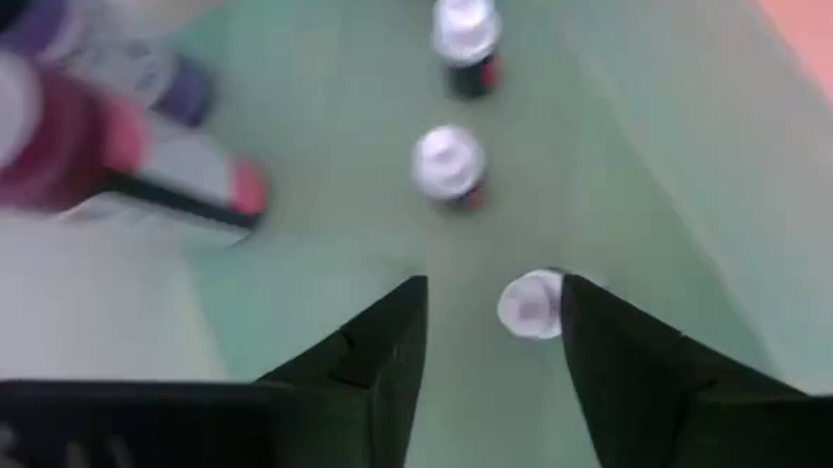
image from the wrist: is it up or down to get on the pink-topped bottle @ (104, 166)
up
what's the side-to-side gap from the fingers to the pink-topped bottle @ (104, 166)
In millimeters, please. Positive means right.
-88
